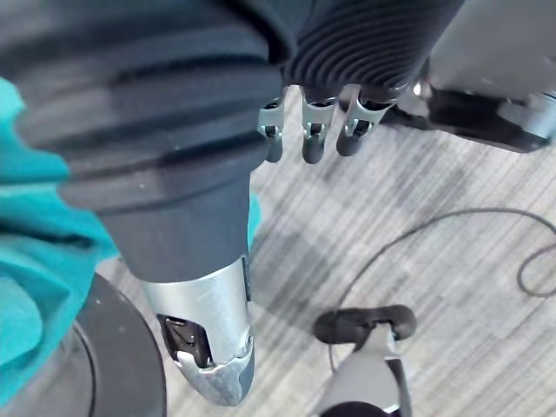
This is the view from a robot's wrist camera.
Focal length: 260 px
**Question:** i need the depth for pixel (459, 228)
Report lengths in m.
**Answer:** It's roughly 0.467 metres from the lens.

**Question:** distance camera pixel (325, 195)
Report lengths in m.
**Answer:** Close to 0.516 metres.

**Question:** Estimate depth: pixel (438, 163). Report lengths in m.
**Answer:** Its depth is about 0.467 metres.

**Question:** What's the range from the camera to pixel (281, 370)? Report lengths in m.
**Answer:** Depth: 0.556 metres.

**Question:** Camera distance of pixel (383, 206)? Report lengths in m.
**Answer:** Depth: 0.491 metres.

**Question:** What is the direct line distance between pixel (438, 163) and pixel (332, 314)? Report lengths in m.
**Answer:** About 0.342 metres.

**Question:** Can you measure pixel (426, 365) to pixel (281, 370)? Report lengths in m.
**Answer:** About 0.281 metres.

